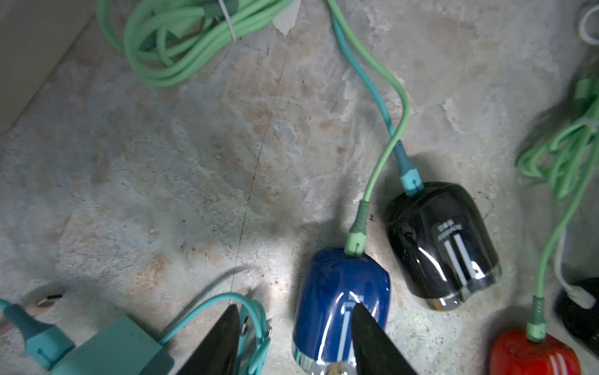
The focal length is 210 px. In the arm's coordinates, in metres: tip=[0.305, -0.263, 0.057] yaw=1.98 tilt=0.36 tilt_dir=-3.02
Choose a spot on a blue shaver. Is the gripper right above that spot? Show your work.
Blue shaver: at (338, 291)
Where the gripper would land: (287, 259)
Gap right in the image ≈ 0.028 m
Gap up in the image ≈ -0.009 m
Image right, in the arm's axes = (cos(yaw), sin(yaw)) = (cos(1.98), sin(1.98)) = (-0.398, 0.917)
Image up, in the arm's axes = (-sin(yaw), cos(yaw)) = (-0.917, -0.398)
Move = gap right × image right + gap up × image up = 0.028 × (-0.398, 0.917) + (-0.009) × (-0.917, -0.398) = (-0.003, 0.029) m
Goal = tip + move = (0.305, -0.263) + (-0.003, 0.029) = (0.302, -0.234) m
Length of the move = √((-0.003)² + 0.029²) = 0.029 m
Lined up (within 0.02 m)? 0.029 ≥ 0.02, so no
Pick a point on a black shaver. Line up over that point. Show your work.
Black shaver: at (437, 240)
Where the gripper would land: (287, 259)
Gap right in the image ≈ 0.087 m
Gap up in the image ≈ 0.019 m
Image right, in the arm's axes = (cos(yaw), sin(yaw)) = (cos(1.98), sin(1.98)) = (-0.398, 0.917)
Image up, in the arm's axes = (-sin(yaw), cos(yaw)) = (-0.917, -0.398)
Move = gap right × image right + gap up × image up = 0.087 × (-0.398, 0.917) + 0.019 × (-0.917, -0.398) = (-0.052, 0.072) m
Goal = tip + move = (0.305, -0.263) + (-0.052, 0.072) = (0.253, -0.191) m
Length of the move = √((-0.052)² + 0.072²) = 0.089 m
Already lined up (within 0.02 m)? 0.089 ≥ 0.02, so no
